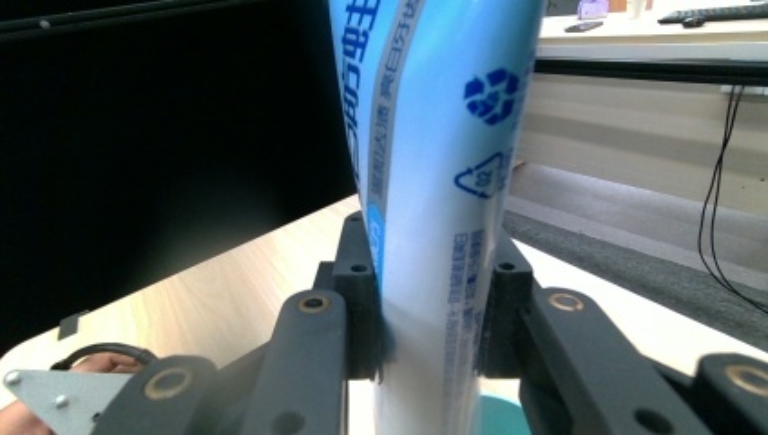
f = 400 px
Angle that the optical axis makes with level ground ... 30°
